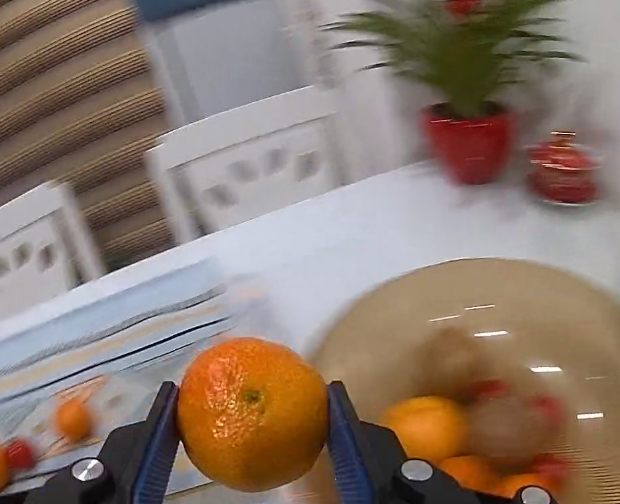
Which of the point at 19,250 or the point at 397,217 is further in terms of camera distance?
the point at 19,250

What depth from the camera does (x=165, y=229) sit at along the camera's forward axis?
190.8 cm

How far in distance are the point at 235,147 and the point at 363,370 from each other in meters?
0.542

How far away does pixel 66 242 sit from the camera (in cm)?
74.9

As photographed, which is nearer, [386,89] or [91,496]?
[91,496]

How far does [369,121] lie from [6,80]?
164.6 cm

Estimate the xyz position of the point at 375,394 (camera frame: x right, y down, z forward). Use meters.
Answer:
(0.054, 0.112, 0.313)

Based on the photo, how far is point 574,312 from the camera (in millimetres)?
290

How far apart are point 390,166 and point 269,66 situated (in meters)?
0.565

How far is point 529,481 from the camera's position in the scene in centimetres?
19.4

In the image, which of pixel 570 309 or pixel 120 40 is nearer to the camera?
pixel 570 309

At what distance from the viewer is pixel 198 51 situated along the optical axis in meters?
1.049

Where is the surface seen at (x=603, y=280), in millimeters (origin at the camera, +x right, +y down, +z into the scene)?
(338, 22, 383)

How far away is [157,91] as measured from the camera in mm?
1656

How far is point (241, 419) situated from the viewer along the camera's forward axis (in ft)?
0.319

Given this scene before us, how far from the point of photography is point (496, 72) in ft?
1.702

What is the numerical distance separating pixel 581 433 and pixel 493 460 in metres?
0.091

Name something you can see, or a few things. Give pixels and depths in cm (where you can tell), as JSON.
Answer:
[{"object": "beige bowl", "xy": [603, 356]}, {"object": "orange mandarin", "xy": [253, 412], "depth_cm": 9.8}]
